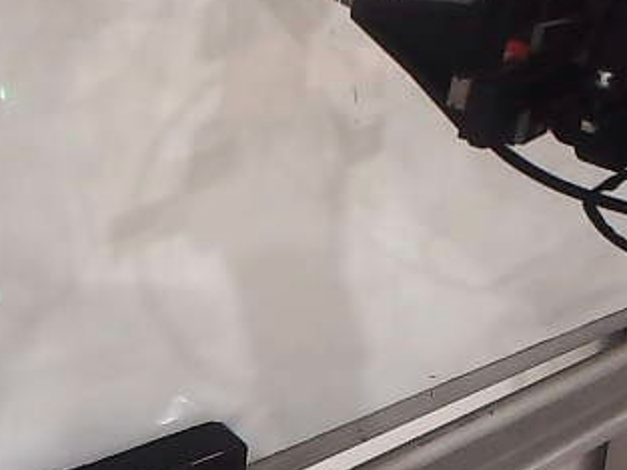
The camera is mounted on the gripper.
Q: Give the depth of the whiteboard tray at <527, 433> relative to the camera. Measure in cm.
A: about 66.8 cm
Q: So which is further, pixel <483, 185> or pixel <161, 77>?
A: pixel <483, 185>
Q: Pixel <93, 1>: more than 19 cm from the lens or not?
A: yes
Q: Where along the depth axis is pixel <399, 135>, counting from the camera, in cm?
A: about 52.7 cm
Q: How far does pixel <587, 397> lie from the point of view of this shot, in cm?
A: about 72.6 cm
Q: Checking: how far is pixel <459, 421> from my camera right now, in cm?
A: about 67.1 cm
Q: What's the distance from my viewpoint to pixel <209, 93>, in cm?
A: about 42.2 cm
